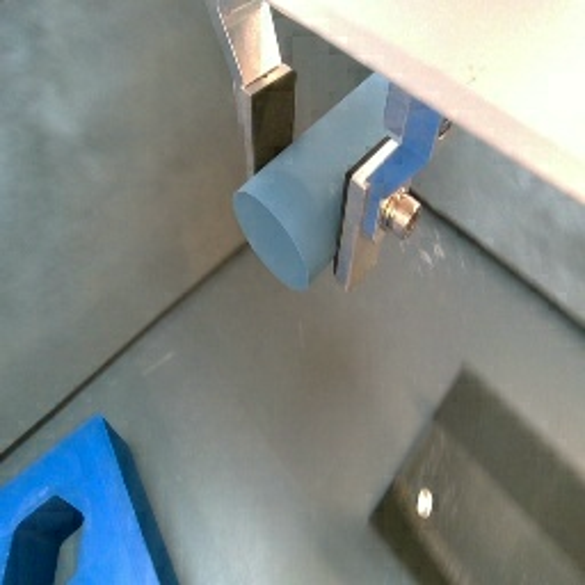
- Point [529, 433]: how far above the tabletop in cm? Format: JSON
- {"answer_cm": 3.6}
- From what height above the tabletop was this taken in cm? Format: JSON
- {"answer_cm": 27.2}
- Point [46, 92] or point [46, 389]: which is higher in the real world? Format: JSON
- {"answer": "point [46, 92]"}
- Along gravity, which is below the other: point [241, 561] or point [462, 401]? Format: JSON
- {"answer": "point [241, 561]"}
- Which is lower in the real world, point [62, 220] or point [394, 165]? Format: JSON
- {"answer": "point [62, 220]"}
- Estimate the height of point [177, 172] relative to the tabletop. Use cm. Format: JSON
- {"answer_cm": 6.3}
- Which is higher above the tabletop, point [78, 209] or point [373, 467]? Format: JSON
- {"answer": "point [78, 209]"}
